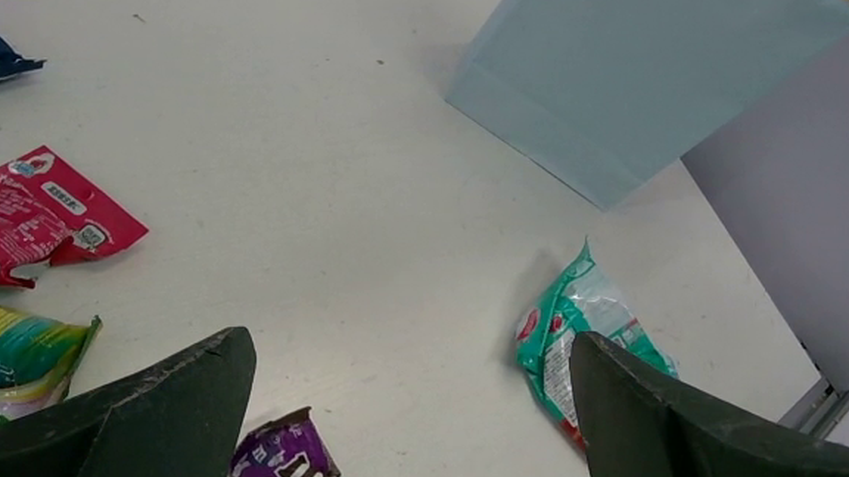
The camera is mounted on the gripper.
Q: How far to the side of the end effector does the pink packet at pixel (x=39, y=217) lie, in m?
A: 0.212 m left
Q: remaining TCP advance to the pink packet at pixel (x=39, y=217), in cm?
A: 14.4 cm
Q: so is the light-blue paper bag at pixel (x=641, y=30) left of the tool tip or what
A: No
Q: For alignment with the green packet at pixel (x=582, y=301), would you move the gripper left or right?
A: Right
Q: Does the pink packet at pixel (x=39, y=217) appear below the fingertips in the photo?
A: No
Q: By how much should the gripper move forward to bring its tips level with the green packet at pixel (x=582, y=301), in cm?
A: 20.2 cm
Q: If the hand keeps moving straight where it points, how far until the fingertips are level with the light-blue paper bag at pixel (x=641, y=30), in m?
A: 0.353 m
